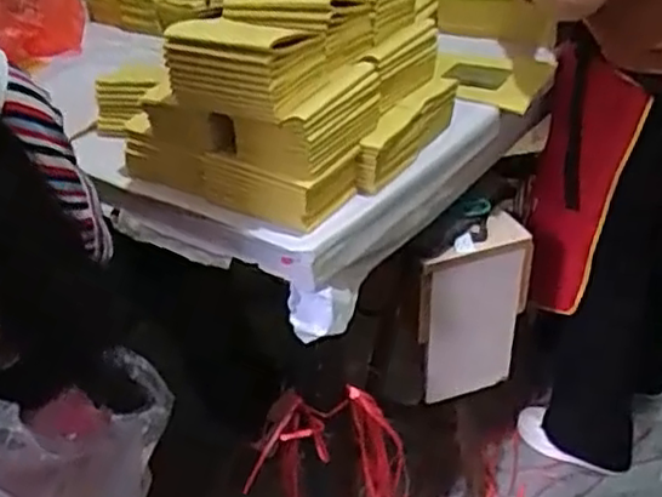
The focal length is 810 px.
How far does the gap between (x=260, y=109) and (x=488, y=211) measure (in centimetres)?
51.8

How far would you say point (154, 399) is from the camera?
1.221 metres

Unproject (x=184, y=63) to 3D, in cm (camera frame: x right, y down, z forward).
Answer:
(-17.1, -21.7, 93.6)

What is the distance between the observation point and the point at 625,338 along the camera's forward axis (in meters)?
1.729

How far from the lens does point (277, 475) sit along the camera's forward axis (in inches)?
56.88

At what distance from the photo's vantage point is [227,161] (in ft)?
3.340

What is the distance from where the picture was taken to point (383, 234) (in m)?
1.083

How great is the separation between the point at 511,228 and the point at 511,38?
1.183 feet

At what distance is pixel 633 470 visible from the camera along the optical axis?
164.8cm

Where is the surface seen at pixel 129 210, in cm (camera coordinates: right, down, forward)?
(-28.9, -5.5, 114.3)

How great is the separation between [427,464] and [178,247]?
1065 mm

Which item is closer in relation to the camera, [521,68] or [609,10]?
[609,10]

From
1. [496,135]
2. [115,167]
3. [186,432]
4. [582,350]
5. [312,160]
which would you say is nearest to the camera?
[312,160]

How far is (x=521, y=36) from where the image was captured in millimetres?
1400

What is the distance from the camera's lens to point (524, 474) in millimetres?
1689

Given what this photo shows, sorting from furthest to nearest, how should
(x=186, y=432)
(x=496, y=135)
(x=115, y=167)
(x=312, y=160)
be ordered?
1. (x=186, y=432)
2. (x=496, y=135)
3. (x=115, y=167)
4. (x=312, y=160)

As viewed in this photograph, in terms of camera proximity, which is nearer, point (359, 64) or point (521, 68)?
point (359, 64)

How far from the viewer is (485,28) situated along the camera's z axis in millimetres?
1460

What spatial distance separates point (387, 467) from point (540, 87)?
0.632 metres

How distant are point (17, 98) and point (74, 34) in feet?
2.983

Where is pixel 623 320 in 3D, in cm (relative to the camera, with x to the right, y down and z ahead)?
(60.6, 14.9, 171.5)

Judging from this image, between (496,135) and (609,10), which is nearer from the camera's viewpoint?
(609,10)

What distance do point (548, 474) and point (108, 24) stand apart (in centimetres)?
130.6
